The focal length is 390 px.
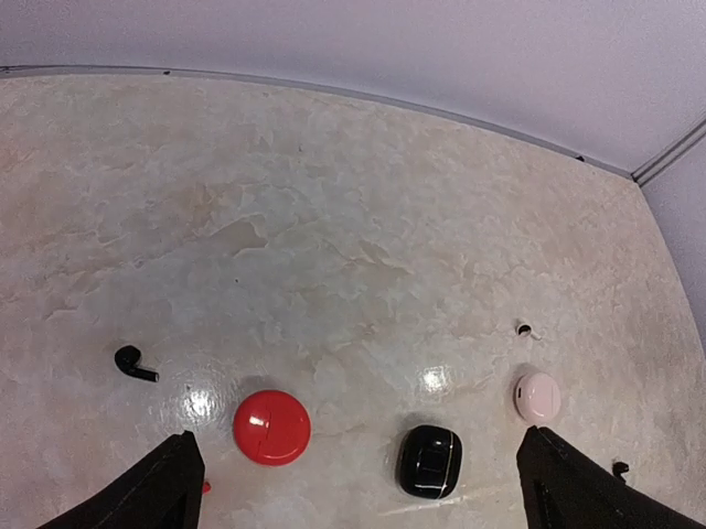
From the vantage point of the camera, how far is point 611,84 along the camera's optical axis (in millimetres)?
466

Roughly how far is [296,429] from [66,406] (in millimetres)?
153

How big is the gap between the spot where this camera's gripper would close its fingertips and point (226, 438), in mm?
165

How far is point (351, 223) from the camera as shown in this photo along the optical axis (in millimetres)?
335

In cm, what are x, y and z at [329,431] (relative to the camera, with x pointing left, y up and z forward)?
(1.7, -11.3, 24.9)

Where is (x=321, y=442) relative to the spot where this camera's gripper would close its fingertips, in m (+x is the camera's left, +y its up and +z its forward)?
(0.023, -0.068, 0.149)

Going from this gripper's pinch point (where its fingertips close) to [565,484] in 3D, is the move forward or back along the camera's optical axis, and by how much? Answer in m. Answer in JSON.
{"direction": "back", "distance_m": 0.026}

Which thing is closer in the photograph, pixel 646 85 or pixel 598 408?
pixel 598 408

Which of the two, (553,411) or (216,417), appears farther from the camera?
(553,411)

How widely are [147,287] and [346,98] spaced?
29.5 cm

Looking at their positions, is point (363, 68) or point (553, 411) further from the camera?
point (363, 68)

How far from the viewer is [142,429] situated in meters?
0.206

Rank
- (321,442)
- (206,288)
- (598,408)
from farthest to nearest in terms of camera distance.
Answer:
(598,408), (206,288), (321,442)

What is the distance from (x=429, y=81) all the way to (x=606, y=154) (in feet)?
1.429

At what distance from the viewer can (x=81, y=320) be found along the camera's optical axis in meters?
0.219

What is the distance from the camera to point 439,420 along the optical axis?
0.921ft

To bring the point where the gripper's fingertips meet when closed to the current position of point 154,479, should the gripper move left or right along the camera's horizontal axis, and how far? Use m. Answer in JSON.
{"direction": "left", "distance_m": 0.046}

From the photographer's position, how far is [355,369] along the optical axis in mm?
276

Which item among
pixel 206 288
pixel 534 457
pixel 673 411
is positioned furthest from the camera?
pixel 673 411

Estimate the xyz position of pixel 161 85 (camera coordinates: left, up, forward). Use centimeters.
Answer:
(19.4, 18.1, 33.1)

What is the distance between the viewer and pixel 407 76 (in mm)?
444

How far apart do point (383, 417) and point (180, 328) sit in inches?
6.12

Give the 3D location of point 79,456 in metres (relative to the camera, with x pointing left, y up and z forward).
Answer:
(0.172, -0.120, 0.181)

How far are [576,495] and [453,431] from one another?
0.233 metres

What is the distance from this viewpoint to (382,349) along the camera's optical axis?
0.292m

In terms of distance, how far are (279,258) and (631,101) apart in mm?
624

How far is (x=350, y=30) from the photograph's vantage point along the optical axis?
0.374 metres
